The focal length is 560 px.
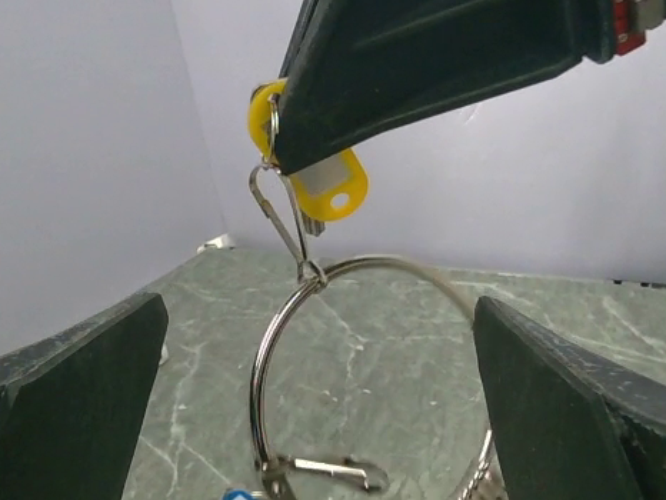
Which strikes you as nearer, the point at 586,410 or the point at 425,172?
the point at 586,410

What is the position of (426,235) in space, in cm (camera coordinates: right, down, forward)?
(13.5, -2.2, 80.7)

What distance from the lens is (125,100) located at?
0.80 metres

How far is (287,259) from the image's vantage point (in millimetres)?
853

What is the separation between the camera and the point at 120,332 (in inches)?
4.54

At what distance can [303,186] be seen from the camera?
0.16 m

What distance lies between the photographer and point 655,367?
19.89 inches

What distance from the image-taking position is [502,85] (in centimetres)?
13.7

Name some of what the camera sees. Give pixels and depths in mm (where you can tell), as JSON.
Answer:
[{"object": "table", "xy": [199, 369], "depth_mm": 625}, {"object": "wire clip", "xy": [277, 212]}, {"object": "keyring", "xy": [259, 390]}, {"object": "yellow key", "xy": [327, 190], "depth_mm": 166}]

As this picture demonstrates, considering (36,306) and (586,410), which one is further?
(36,306)

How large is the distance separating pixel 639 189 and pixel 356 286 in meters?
0.36

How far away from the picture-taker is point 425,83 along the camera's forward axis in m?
0.14

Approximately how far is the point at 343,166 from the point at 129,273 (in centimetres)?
74.7

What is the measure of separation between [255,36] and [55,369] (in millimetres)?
785

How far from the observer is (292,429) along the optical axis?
1.683 feet

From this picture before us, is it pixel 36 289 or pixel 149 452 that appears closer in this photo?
pixel 149 452

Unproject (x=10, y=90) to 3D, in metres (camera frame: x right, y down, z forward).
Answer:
(-0.381, -0.188, 0.658)

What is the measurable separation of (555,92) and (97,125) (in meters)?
0.59
